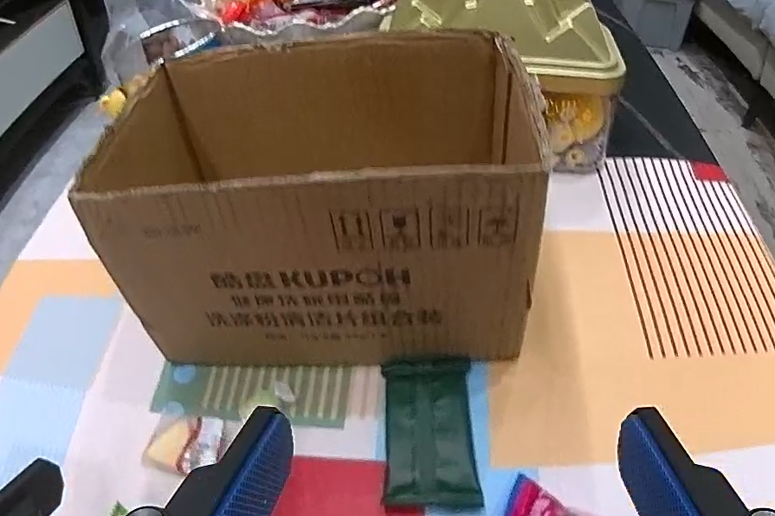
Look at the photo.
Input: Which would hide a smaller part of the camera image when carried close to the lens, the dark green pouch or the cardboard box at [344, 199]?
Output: the dark green pouch
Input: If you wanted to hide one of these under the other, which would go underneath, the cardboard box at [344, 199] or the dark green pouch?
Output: the dark green pouch
